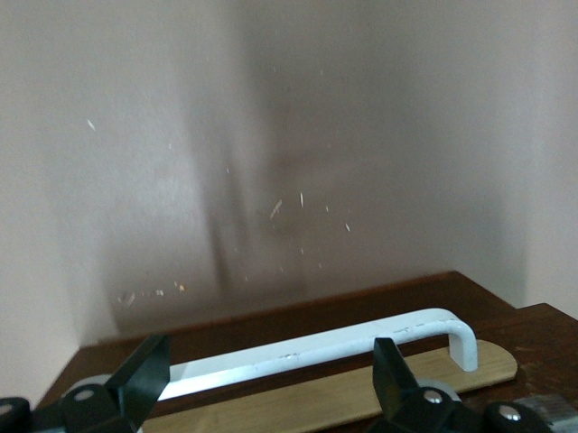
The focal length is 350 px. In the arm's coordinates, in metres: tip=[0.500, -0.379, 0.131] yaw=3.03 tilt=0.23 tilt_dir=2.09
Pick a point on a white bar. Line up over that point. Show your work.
White bar: at (208, 373)
Spot straight below the gripper: (256, 250)
Gap right in the picture ≈ -0.032 m
Gap up in the picture ≈ -0.023 m
Picture right, in the arm's axes = (cos(yaw), sin(yaw)) = (cos(3.03), sin(3.03)) = (-0.994, 0.111)
Picture up, in the arm's axes = (-sin(yaw), cos(yaw)) = (-0.111, -0.994)
Move = gap right × picture right + gap up × picture up = -0.032 × (-0.994, 0.111) + (-0.023) × (-0.111, -0.994) = (0.034, 0.019) m
Target = tip + move = (0.500, -0.379) + (0.034, 0.019) = (0.534, -0.360) m
Length of the move = √(0.034² + 0.019²) = 0.039 m
Already lined up (within 0.02 m)? 0.039 ≥ 0.02, so no
